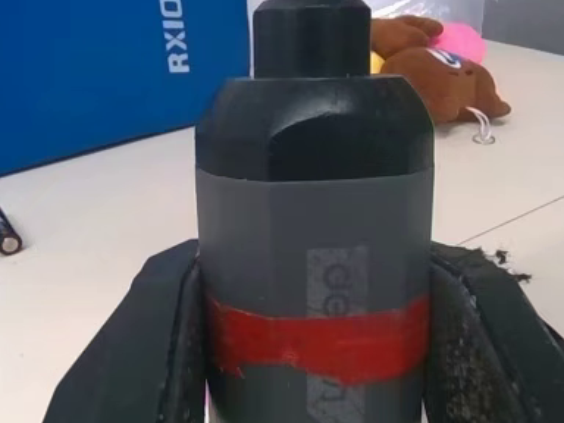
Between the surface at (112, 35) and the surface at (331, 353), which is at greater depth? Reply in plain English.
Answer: I think the surface at (112, 35).
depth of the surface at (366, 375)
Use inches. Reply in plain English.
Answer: The surface at (366, 375) sits about 3.0 inches away.
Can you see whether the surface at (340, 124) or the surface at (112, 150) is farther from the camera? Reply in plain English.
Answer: The more distant is the surface at (112, 150).
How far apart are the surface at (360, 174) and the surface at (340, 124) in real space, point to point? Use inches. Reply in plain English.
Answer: Straight line: 0.3 inches.
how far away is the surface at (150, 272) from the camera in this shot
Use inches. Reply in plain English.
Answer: That's 3.2 inches.
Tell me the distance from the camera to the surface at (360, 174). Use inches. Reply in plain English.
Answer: About 2.9 inches.
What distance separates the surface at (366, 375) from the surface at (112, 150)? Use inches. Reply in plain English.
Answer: 15.5 inches
